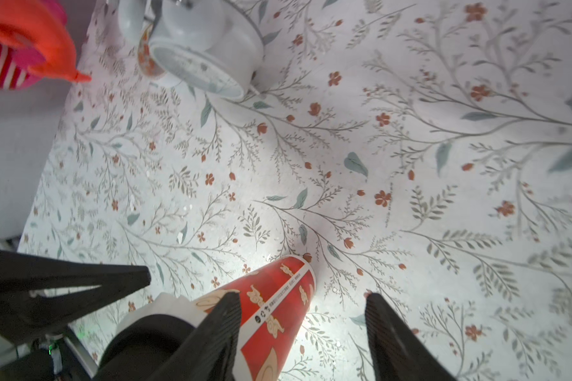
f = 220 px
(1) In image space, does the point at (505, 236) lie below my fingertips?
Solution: no
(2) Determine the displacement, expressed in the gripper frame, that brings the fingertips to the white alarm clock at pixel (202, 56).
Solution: 9.4 centimetres to the left, 9.6 centimetres up and 16.5 centimetres forward
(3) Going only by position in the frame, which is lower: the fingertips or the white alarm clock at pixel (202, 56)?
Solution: the fingertips
